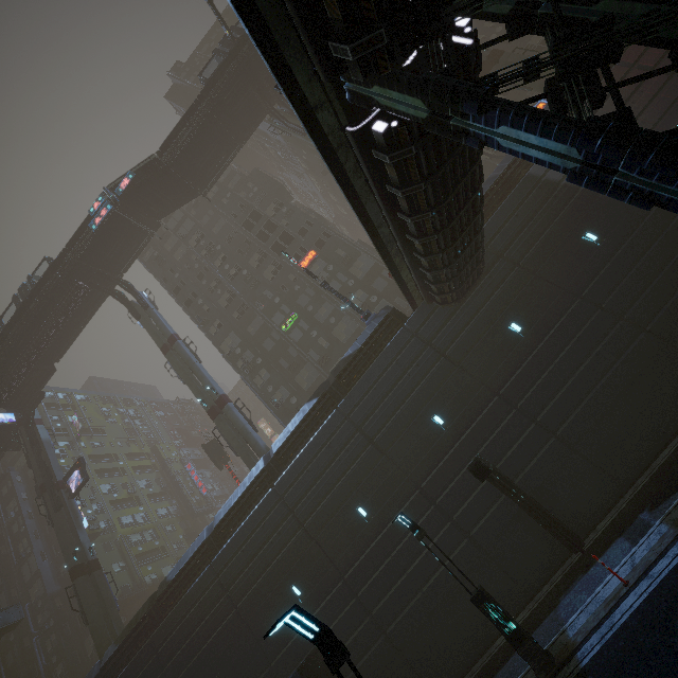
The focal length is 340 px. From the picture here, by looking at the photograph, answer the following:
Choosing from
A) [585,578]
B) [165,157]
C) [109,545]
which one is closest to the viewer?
[585,578]

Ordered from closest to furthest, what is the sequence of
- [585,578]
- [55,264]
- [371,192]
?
1. [371,192]
2. [585,578]
3. [55,264]

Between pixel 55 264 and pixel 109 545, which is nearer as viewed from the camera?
pixel 55 264

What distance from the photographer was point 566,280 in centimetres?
1664

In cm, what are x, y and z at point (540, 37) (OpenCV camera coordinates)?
(1966, -2937, 3303)

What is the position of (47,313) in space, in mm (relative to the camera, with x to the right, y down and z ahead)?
(-28545, -2539, 33156)

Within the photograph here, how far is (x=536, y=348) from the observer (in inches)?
653

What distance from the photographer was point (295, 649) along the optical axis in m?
16.9

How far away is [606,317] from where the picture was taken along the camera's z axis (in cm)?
1541

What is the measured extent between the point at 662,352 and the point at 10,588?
218 ft

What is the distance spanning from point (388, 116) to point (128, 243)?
1385 inches

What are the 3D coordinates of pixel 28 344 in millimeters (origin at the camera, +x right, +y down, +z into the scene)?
(-30726, 576, 33500)

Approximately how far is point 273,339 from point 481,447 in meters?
24.9

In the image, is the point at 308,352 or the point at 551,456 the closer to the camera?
the point at 551,456

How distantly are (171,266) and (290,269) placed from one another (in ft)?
57.0

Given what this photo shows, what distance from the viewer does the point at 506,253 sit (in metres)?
17.9

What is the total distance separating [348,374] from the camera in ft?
67.0

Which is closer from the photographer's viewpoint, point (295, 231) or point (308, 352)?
point (308, 352)

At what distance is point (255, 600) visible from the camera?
18.4 metres

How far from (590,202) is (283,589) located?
25.5 metres

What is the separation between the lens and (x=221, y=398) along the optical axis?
2812cm

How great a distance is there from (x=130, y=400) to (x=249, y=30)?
8029 centimetres

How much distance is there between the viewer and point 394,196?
1050 centimetres
